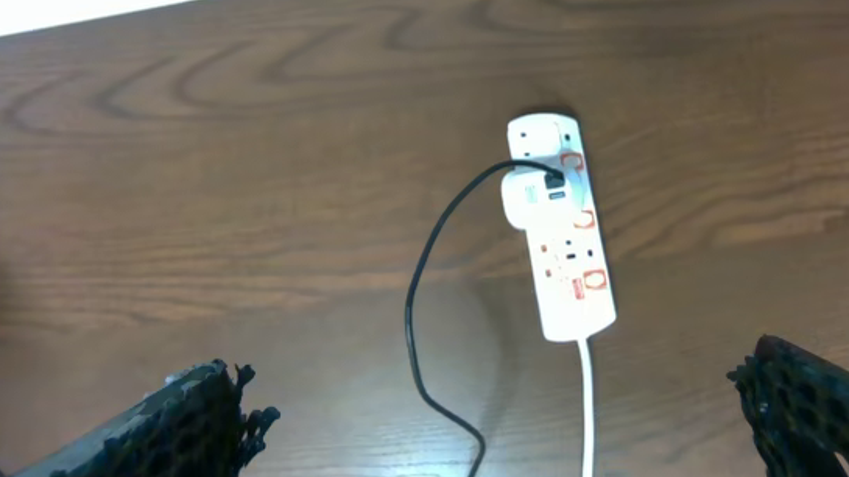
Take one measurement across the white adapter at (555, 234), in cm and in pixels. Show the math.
Physical size ≈ 20.9 cm
Endpoints: (530, 114), (577, 340)
Apparent size = √((577 − 530)² + (340 − 114)²) = 231 px
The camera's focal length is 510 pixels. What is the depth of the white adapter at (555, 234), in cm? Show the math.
Distance from the camera = focal length × physical size / apparent size = 510 × 20.9 / 231 = 46.1 cm
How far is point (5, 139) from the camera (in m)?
0.562
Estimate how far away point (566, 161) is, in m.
0.467
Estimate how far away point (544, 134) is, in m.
0.467
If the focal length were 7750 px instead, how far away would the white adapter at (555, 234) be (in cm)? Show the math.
Distance from the camera = focal length × physical size / apparent size = 7750 × 20.9 / 231 = 701.2 cm
